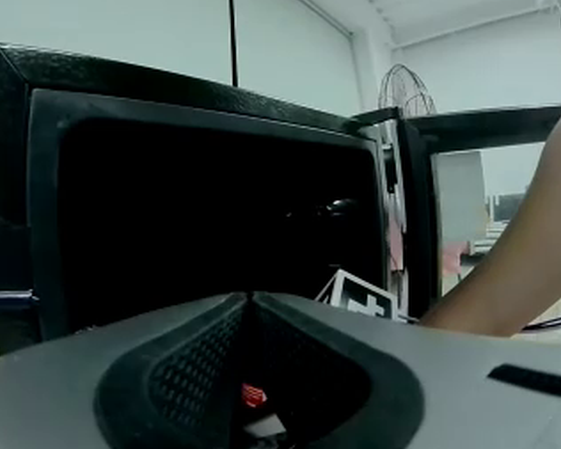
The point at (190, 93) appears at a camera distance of 130mm.
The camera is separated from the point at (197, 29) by 1049mm.
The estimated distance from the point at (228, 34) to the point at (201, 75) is 341mm.
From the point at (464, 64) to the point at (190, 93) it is 3639mm.
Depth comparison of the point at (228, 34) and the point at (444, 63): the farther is the point at (444, 63).
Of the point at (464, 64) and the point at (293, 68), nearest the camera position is the point at (293, 68).
